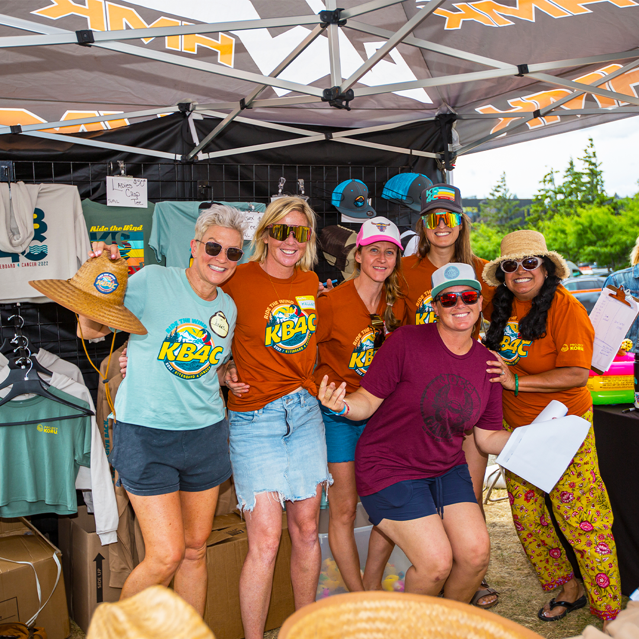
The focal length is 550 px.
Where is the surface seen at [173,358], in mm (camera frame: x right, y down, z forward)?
(-555, 149, 2092)

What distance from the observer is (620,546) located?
2922 millimetres

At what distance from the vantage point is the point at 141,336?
212 centimetres

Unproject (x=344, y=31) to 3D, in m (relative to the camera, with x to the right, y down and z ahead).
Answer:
(0.14, -1.64, 3.15)

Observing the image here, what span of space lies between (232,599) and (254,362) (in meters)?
1.29

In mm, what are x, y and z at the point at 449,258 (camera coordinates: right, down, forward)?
(671, -313, 2854)

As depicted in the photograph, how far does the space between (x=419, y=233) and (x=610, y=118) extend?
230 centimetres

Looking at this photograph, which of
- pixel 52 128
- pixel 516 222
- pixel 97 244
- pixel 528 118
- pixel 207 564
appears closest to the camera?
pixel 97 244

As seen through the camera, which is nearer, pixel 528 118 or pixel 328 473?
pixel 328 473

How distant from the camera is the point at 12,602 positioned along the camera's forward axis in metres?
2.65

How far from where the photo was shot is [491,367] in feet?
7.85

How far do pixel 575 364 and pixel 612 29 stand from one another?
1972mm

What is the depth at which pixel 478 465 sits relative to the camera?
8.89 ft

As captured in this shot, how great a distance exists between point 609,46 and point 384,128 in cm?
153

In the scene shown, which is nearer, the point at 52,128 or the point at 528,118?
the point at 52,128

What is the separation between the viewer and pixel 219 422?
226 cm

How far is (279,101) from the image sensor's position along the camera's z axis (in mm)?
3004

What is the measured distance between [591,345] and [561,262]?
42 cm

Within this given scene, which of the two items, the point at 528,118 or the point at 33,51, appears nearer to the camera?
the point at 33,51

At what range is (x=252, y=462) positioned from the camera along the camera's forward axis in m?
2.31

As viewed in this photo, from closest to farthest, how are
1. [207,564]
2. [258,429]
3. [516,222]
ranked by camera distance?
[258,429] < [207,564] < [516,222]

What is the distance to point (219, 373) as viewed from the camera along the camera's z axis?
2.48m

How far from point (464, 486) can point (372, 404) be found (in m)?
0.54
